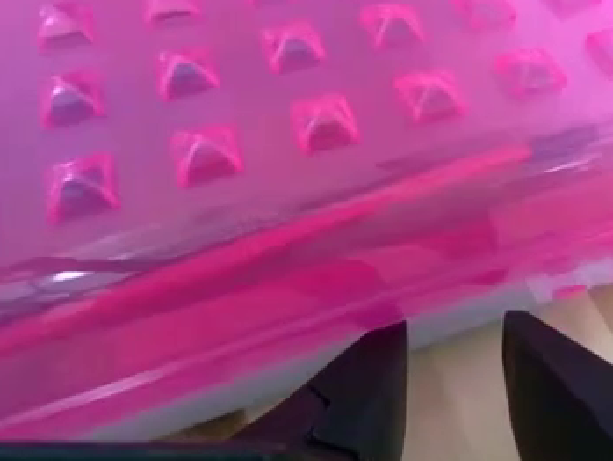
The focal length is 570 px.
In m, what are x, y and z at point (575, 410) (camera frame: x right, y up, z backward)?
(0.033, -0.022, -0.066)

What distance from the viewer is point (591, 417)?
61mm

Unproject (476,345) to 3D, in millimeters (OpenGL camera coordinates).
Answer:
(41, -28, -132)

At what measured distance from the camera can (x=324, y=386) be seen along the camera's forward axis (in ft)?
0.244

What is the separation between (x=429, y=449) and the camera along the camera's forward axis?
12.1 cm

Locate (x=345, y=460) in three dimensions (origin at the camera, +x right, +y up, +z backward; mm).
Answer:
(4, -22, -55)

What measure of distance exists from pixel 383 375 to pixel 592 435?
0.028 meters

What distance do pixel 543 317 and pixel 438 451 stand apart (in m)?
0.042

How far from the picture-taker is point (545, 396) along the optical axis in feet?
0.248

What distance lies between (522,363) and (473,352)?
4.6 cm

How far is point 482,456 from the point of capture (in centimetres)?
11.8

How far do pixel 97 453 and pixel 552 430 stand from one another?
0.198 ft

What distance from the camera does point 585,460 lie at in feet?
0.207

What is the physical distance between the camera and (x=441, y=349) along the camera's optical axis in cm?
13.2

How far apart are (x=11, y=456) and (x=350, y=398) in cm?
4.0

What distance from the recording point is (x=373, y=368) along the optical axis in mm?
79

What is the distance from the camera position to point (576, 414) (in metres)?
0.065
